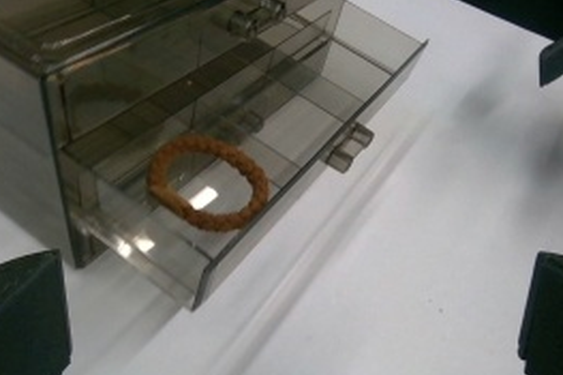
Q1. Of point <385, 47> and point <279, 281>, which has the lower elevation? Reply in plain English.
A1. It's point <279, 281>.

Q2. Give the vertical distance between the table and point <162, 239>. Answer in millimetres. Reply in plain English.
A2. It's 60 millimeters up.

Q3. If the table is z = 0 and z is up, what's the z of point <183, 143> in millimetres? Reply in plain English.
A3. It's 36 millimeters up.

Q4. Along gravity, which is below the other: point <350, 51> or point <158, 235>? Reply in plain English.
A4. Point <350, 51> is lower.

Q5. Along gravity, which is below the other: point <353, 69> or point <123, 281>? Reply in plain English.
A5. Point <123, 281> is lower.

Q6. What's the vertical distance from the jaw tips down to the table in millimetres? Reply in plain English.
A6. I'd estimate 103 millimeters.

